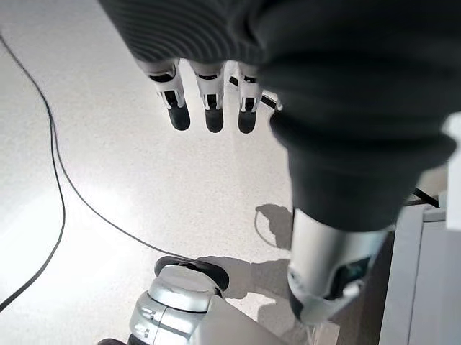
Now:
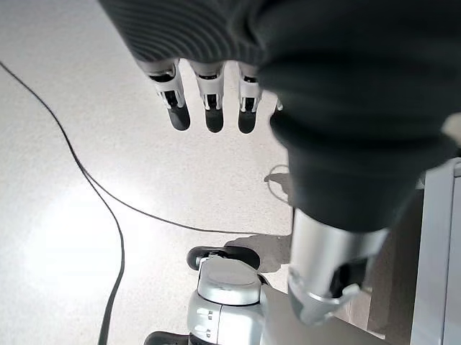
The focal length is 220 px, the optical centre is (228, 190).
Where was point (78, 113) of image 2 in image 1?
[76, 109]
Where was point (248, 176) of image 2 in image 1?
[230, 194]
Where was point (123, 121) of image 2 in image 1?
[118, 123]
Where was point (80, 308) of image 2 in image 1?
[31, 304]
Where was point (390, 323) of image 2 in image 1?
out of view
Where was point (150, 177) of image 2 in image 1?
[134, 180]
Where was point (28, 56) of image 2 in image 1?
[39, 50]
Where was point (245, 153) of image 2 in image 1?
[231, 171]
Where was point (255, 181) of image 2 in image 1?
[237, 199]
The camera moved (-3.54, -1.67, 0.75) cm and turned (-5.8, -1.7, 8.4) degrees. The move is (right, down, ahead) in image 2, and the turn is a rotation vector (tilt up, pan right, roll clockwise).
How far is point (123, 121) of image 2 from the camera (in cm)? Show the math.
Same point in image 1: (118, 123)
Lens distortion: small
With the camera's turn undone = (118, 123) rotated by (5.8, 1.7, -8.4) degrees = (112, 116)
Parallax in x = 112 − 123 = -11 px
Pixels from centre = 112 − 228 = -116 px
Depth = (focal length × move right − pixels from centre × move ahead) ÷ parallax = (220 × (-3.54) − (-116) × 0.75) ÷ (-11) = (-778.8 − (-87)) ÷ (-11) = -691.8 ÷ (-11) = 62.9 cm
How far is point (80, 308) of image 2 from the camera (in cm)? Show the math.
Same point in image 1: (31, 304)
Lens distortion: small
With the camera's turn undone = (31, 304) rotated by (5.8, 1.7, -8.4) degrees = (67, 299)
Parallax in x = 67 − 80 = -13 px
Pixels from centre = 67 − 228 = -161 px
Depth = (focal length × move right − pixels from centre × move ahead) ÷ parallax = (220 × (-3.54) − (-161) × 0.75) ÷ (-13) = (-778.8 − (-120.75)) ÷ (-13) = -658.05 ÷ (-13) = 50.6 cm
